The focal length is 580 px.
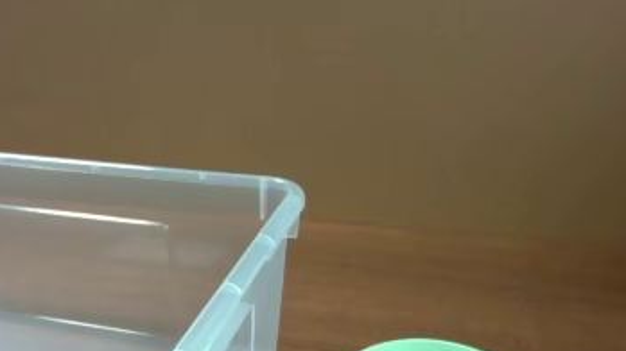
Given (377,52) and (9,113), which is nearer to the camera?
(377,52)

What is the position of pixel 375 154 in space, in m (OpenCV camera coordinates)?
(0.065, -0.020, 0.609)

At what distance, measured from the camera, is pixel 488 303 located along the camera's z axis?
488 millimetres

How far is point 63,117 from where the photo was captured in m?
0.644

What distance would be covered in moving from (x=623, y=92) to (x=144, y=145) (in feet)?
1.595

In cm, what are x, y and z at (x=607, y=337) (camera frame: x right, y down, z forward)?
(23.0, 12.7, 44.6)

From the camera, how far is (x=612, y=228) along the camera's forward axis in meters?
0.602

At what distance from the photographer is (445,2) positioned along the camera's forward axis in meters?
0.551

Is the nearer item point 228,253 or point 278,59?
point 228,253

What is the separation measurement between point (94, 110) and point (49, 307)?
0.260 m

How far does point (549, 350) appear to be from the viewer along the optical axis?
1.406 ft

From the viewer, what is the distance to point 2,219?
0.427m

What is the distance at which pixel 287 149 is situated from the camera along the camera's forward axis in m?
0.621

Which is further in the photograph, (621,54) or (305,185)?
(305,185)

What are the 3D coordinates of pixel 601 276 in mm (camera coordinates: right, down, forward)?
(269, 95, 536)

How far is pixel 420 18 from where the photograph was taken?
1.834 feet

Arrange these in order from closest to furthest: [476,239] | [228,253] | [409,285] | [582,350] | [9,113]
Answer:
[228,253], [582,350], [409,285], [476,239], [9,113]

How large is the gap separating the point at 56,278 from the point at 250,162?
25.3 cm

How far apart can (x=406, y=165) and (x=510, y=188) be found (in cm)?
10.9

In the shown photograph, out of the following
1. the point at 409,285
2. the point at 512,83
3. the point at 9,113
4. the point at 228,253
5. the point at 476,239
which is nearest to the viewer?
the point at 228,253

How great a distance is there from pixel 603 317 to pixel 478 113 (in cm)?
22.3

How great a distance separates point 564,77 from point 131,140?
44.6 cm

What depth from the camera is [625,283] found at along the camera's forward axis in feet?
1.727
